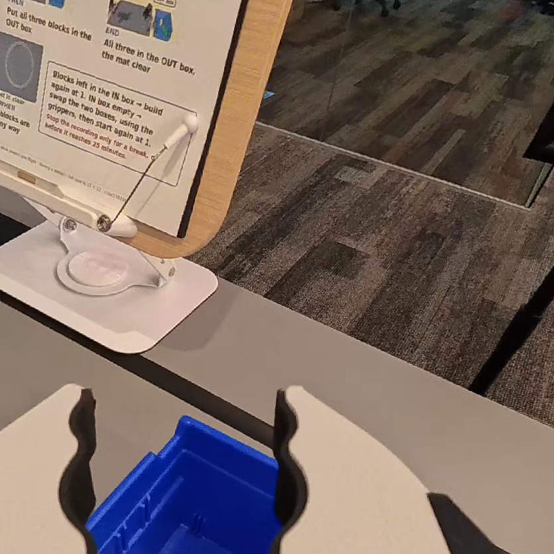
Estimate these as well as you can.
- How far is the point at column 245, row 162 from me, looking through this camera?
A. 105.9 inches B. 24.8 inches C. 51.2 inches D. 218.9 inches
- A. 105.9 inches
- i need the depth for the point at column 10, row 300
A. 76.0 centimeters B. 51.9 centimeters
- B. 51.9 centimeters
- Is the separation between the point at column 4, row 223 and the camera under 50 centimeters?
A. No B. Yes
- A. No
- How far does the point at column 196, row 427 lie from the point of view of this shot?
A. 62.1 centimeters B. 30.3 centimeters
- B. 30.3 centimeters
